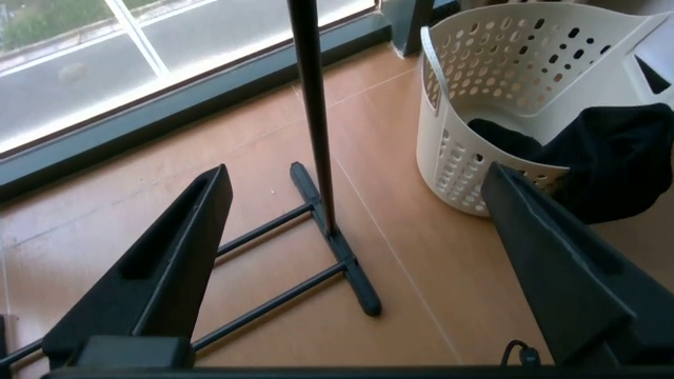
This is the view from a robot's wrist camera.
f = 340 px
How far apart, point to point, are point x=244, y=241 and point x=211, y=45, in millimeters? ~629 millimeters
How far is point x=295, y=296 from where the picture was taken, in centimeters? ~76.8 centimeters
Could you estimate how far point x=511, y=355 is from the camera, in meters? ~0.715 meters
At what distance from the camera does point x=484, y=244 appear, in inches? ~31.8 inches
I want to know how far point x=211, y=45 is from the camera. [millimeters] ~1045 millimeters
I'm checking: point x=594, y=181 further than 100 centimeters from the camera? No
